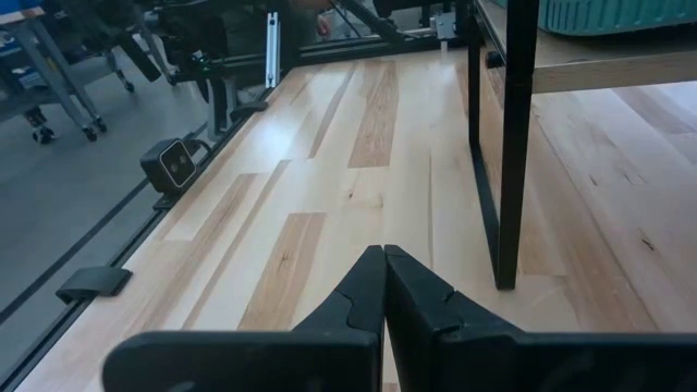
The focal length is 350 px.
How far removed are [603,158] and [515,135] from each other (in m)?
0.218

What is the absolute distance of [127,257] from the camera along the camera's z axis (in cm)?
32.8

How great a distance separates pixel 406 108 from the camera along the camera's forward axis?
19.31 inches

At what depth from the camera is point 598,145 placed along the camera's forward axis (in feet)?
1.143

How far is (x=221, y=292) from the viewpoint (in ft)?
0.906

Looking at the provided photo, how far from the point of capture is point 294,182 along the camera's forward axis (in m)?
0.385

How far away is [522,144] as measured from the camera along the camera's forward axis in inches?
7.04

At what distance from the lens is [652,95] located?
0.408 meters

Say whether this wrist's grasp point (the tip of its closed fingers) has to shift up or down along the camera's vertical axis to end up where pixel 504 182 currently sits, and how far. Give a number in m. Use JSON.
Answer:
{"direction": "up", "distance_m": 0.027}

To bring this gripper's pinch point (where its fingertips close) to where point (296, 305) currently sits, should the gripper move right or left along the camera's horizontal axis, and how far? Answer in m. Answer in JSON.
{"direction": "left", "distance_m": 0.049}

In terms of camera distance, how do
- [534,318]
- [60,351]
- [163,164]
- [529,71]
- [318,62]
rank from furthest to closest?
[318,62], [163,164], [60,351], [534,318], [529,71]

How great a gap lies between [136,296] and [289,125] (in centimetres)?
30.1

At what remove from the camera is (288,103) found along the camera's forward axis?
1.894 ft

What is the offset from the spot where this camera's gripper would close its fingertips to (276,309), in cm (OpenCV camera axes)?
(-6.4, 6.2, 14.5)

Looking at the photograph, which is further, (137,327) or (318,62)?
(318,62)

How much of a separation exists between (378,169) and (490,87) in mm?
242

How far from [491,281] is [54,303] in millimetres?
373

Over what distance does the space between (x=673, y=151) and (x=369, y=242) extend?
0.954 feet

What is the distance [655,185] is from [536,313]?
0.173 metres

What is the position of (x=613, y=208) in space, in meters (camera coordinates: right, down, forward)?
(0.209, 0.008, 0.278)

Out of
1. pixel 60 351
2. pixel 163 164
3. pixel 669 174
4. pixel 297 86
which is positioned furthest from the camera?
pixel 297 86

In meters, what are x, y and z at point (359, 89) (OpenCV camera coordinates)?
(0.016, -0.175, 0.573)

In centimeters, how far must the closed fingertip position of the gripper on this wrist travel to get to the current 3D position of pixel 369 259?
1.6

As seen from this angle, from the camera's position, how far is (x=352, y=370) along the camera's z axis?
3.6 cm

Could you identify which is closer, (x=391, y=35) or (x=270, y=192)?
(x=270, y=192)

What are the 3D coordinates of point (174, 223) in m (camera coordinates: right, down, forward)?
(-0.178, 0.026, 0.359)

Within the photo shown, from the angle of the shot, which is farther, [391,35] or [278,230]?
[391,35]
